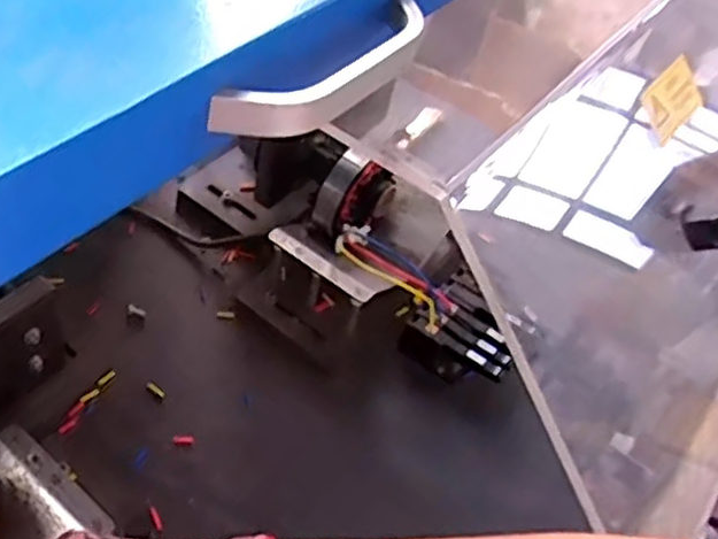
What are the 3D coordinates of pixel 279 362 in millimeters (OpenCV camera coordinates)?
(-66, 73, 634)

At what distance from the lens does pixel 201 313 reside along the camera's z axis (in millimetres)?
670

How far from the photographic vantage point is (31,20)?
287mm

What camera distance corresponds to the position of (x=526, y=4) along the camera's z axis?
1.67 m

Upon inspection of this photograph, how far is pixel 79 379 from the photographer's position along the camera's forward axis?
23.41 inches

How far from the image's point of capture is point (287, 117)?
1.060ft

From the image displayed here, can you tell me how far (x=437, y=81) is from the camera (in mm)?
1408

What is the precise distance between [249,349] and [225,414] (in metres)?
0.06

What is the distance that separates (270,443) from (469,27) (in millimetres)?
1412

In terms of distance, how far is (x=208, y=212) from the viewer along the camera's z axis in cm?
73.7

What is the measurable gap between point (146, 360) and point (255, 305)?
0.10 metres

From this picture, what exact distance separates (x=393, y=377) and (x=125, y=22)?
16.65 inches

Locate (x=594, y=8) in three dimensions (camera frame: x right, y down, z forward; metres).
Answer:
(0.440, -0.504, 1.581)

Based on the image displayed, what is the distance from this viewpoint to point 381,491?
0.60 metres

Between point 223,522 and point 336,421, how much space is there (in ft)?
0.38

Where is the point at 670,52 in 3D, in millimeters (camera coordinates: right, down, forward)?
(551, -399, 1526)

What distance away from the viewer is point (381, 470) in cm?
60.9

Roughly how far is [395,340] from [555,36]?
47.56 inches
